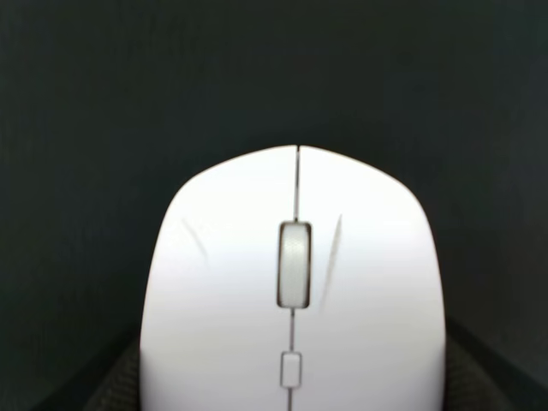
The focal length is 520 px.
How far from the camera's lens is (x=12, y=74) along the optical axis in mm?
106

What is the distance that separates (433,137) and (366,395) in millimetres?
57

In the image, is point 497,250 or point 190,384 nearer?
point 190,384

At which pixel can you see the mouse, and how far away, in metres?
[290,300], 0.097 metres

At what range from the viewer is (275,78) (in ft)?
0.365

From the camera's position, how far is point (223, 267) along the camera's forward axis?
98 mm

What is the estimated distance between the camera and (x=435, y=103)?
11.5cm

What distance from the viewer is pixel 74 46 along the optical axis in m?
0.107

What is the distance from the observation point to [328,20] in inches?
4.35

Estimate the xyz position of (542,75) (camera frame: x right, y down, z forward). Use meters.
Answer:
(0.060, -0.028, 0.117)

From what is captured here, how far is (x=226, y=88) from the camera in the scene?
0.364ft

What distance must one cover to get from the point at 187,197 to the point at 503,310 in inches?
3.14

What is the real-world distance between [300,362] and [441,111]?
0.204 feet

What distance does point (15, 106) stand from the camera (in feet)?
0.353

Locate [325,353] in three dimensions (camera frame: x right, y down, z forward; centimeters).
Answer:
(1.0, 2.7, 9.5)

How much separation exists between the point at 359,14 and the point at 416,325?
6.5cm
